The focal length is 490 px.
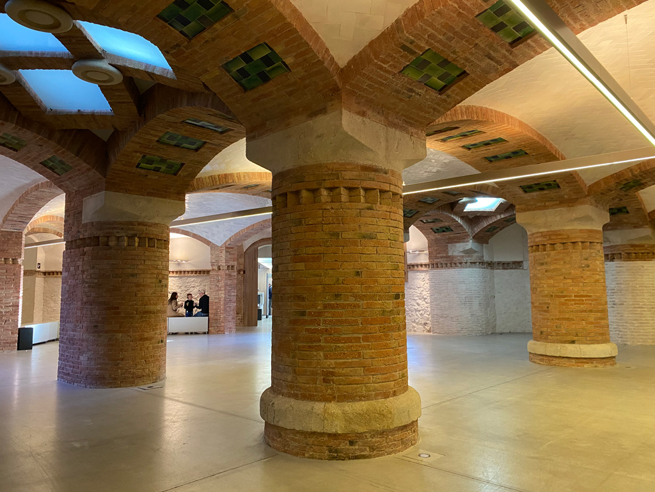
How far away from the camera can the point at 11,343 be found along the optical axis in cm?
1319

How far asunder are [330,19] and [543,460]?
14.0ft

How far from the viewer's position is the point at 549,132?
8180 millimetres

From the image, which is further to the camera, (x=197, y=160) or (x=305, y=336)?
(x=197, y=160)

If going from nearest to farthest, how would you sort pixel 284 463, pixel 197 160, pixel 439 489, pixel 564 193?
pixel 439 489
pixel 284 463
pixel 197 160
pixel 564 193

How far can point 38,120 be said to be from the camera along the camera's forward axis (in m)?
7.48

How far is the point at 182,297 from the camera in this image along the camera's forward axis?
20828mm

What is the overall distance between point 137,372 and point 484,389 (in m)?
5.52

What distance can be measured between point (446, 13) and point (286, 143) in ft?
6.31

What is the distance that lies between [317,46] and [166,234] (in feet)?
17.7

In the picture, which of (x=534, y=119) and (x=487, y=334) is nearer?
(x=534, y=119)

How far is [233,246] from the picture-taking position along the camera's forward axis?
61.9 feet

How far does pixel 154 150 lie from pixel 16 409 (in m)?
4.06

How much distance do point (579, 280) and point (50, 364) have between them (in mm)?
11176

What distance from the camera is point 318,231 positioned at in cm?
472

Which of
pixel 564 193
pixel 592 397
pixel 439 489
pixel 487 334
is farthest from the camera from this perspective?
pixel 487 334

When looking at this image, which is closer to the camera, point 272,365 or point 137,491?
point 137,491

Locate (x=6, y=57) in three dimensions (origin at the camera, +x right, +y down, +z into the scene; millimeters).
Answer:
(-3834, -2239, 5887)

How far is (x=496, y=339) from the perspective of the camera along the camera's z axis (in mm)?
15391

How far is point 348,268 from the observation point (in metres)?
4.66

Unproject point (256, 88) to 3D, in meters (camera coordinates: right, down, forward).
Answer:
(-0.71, -1.57, 4.95)

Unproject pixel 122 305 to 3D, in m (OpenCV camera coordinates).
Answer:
(-3.34, 0.96, 8.04)

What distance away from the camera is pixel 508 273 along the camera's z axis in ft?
59.1
